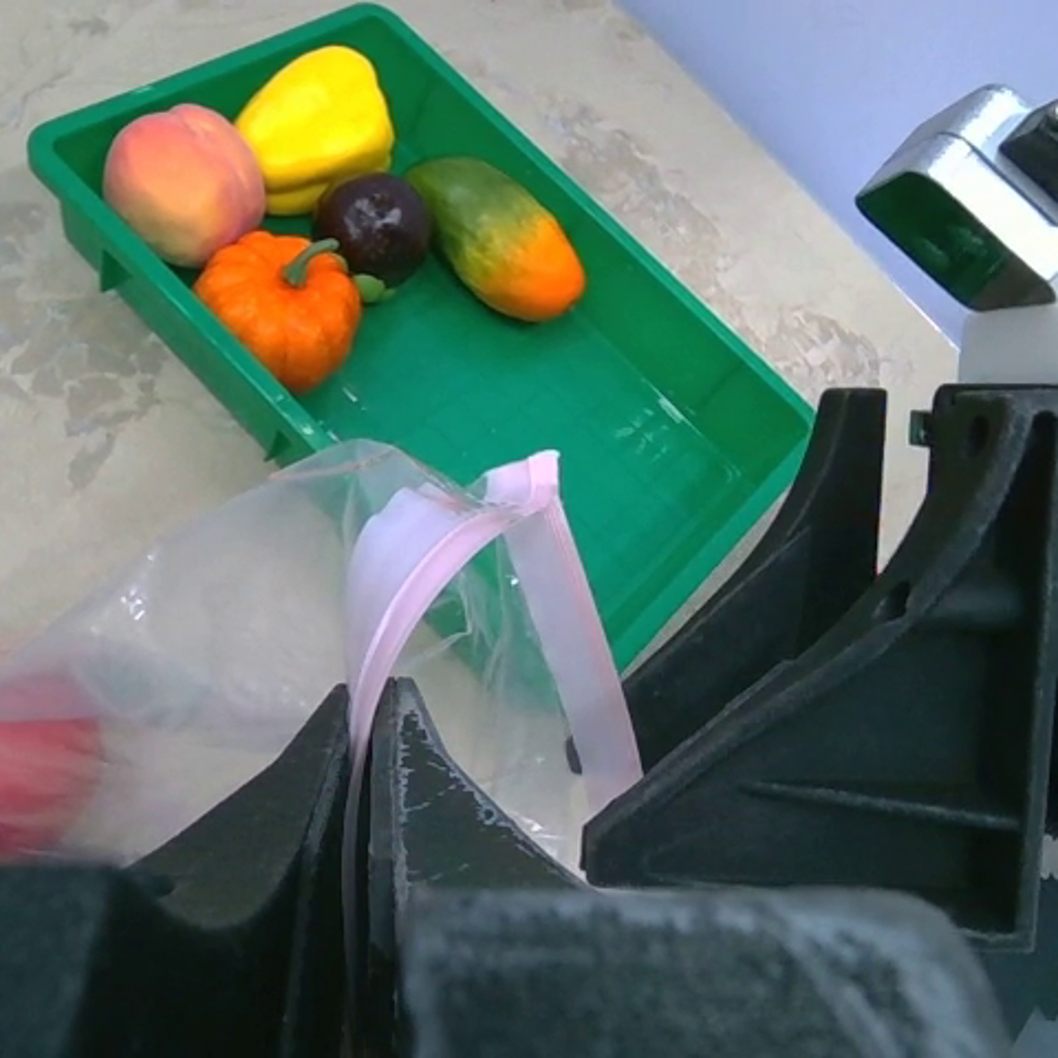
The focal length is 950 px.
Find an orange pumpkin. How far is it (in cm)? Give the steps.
Position in the image: (292, 307)
Endpoints: (233, 242), (347, 356)
Size in the image = √((347 - 233)² + (356 - 242)²) = 161 px
Actual size ≈ 7.7 cm
Depth = focal length · actual size / size in the image = 950 · 7.7 / 161 = 45.4 cm
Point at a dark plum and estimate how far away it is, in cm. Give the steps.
Position in the image: (371, 221)
Endpoints: (338, 187), (419, 268)
Size in the image = √((419 - 338)² + (268 - 187)²) = 115 px
Actual size ≈ 5.9 cm
Depth = focal length · actual size / size in the image = 950 · 5.9 / 115 = 48.7 cm
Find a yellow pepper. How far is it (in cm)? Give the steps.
Position in the image: (316, 120)
Endpoints: (291, 61), (339, 182)
Size in the image = √((339 - 291)² + (182 - 61)²) = 130 px
Actual size ≈ 6.9 cm
Depth = focal length · actual size / size in the image = 950 · 6.9 / 130 = 50.4 cm
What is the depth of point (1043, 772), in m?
0.163
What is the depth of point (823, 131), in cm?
73.5
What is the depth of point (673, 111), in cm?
70.8
